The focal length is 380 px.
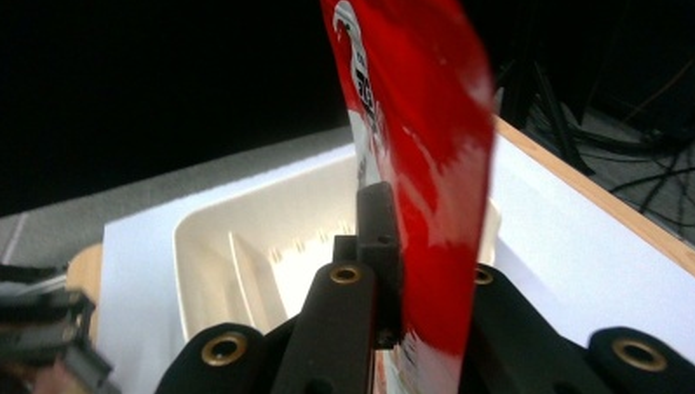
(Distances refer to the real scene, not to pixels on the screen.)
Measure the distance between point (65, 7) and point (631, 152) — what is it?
1.77 m

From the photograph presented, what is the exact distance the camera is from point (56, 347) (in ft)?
0.67

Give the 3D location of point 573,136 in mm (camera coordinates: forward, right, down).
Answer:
(1339, 811, -215)

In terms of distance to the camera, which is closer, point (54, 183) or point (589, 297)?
point (589, 297)

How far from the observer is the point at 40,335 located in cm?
20.5

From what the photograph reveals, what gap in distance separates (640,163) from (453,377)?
1619 mm

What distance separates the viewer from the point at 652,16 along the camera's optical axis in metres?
1.11

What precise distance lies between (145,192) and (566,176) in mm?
1504

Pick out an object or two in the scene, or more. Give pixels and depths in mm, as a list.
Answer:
- bag [418, 154]: 60 mm

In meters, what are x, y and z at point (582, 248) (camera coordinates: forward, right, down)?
(0.352, 0.222, 0.048)

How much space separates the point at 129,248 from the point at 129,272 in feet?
0.12

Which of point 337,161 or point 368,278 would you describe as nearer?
point 368,278

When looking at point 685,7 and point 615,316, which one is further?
point 685,7

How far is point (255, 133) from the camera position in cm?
130.0

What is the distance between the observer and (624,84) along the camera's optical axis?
1.25 metres

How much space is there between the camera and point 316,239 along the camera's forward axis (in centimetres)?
38.6

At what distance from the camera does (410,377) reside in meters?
0.08

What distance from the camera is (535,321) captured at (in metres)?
0.06
